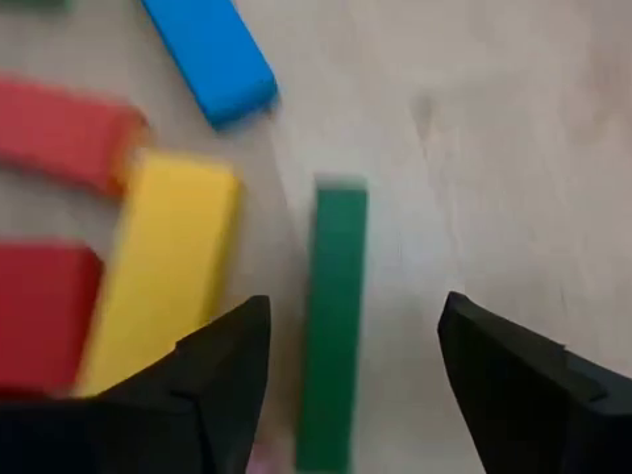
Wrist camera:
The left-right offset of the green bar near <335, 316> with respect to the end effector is 6 mm left.
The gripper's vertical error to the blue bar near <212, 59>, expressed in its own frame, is 61 mm up.
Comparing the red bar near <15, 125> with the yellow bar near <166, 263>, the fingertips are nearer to the yellow bar.
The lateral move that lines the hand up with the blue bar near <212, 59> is 43 mm left.
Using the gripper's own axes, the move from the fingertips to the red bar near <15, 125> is 97 mm left, 43 mm up and 29 mm forward.
